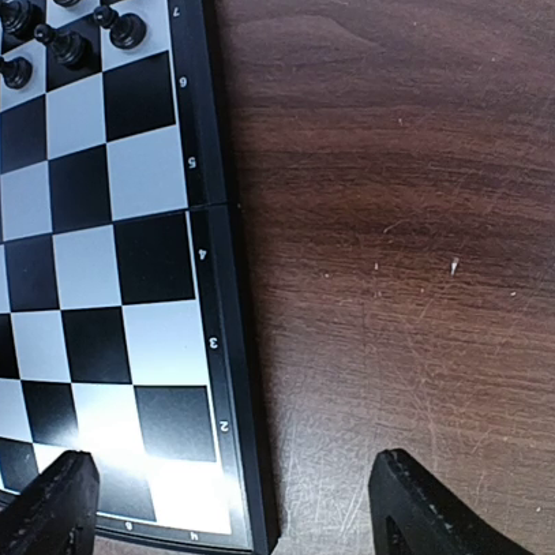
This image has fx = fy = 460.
For this image, determine the depth of the black chessmen @ [15, 71]. Measure in m. Round it. ~0.19 meters
For this image, determine the depth of the board @ [53, 276]. Measure in m. Round it. ~0.19 meters
side-to-side offset of the black chessmen @ [15, 71] from fingertips
Measure in m. Round it. 0.10 meters left
What side-to-side motion aligns the claw with the board @ [53, 276] (m)? Round it. 0.08 meters left
